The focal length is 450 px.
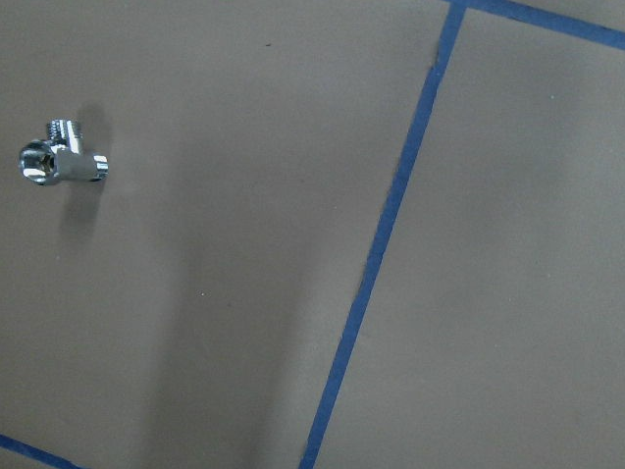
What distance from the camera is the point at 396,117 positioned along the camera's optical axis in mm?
297

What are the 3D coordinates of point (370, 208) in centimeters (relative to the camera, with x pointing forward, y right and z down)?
(30.5, 3.9, -1.8)

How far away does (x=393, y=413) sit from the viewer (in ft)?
1.039

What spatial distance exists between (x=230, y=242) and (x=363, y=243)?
0.093m

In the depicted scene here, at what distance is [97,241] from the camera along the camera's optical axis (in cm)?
32.8

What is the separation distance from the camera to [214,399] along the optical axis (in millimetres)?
331

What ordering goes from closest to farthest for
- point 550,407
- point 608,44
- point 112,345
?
point 608,44, point 550,407, point 112,345

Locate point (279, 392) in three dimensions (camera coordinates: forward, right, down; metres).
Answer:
(0.325, -0.024, 0.113)

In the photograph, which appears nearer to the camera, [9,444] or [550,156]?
[550,156]

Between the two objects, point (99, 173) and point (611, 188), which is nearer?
point (611, 188)

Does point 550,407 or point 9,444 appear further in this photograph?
point 9,444

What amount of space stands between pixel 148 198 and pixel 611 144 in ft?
1.011

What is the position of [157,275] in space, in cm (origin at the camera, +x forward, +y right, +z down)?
(32.6, -11.1, 2.9)

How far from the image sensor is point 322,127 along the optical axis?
30.3 centimetres

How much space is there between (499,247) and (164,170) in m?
0.234

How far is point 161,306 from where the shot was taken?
32.8 cm

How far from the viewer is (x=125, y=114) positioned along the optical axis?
1.040ft

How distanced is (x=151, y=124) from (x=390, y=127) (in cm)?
16.4

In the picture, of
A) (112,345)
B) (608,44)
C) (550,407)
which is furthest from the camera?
(112,345)

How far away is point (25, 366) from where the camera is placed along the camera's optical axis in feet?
1.131

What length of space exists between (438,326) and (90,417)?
10.47 inches

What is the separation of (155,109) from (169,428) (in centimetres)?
23.1

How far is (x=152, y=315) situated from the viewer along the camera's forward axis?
1.081 ft
